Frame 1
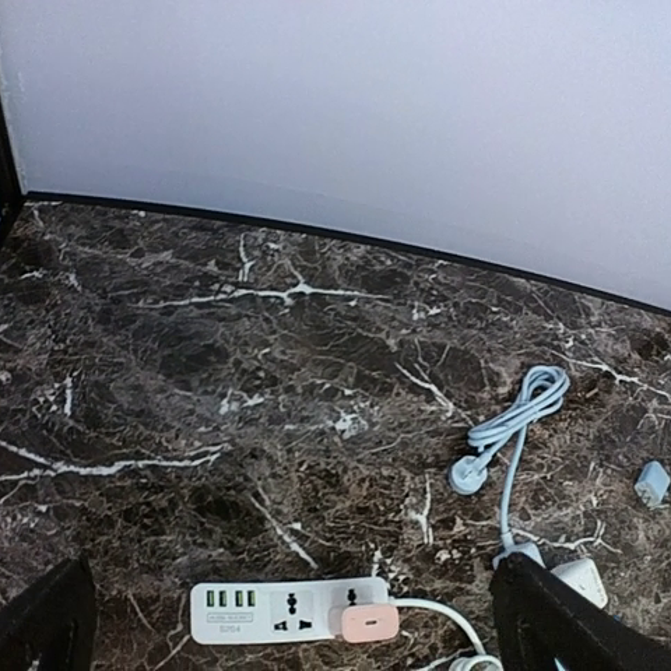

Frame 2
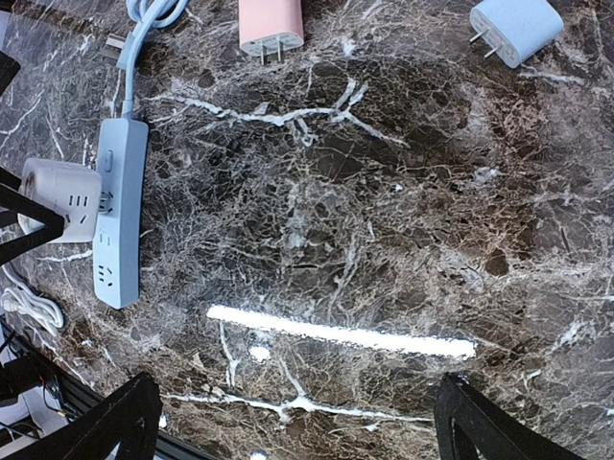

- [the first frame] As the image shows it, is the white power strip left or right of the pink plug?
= left
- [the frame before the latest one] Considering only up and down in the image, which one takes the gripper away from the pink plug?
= up
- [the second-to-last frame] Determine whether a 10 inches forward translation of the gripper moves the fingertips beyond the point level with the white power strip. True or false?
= true
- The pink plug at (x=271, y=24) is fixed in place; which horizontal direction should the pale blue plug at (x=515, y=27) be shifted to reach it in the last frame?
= left
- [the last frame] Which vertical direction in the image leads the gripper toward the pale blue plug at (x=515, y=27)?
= up
